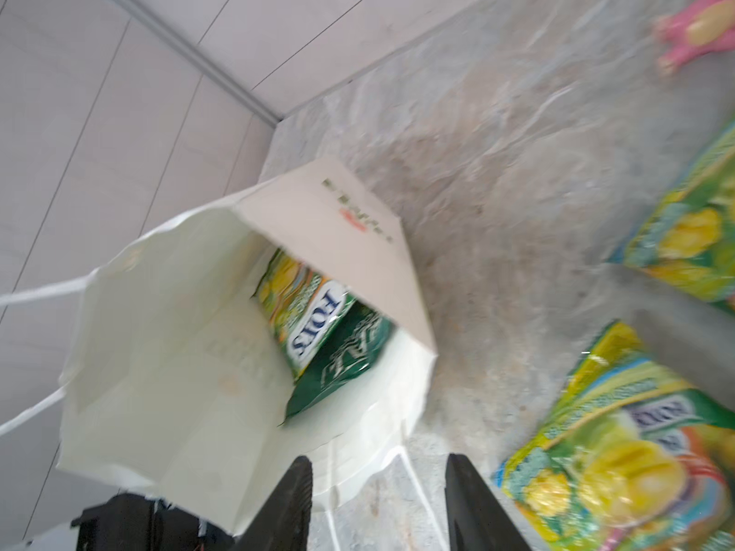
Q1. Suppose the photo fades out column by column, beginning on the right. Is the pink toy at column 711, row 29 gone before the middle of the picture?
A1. yes

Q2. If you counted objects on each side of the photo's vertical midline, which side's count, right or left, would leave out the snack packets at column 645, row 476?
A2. left

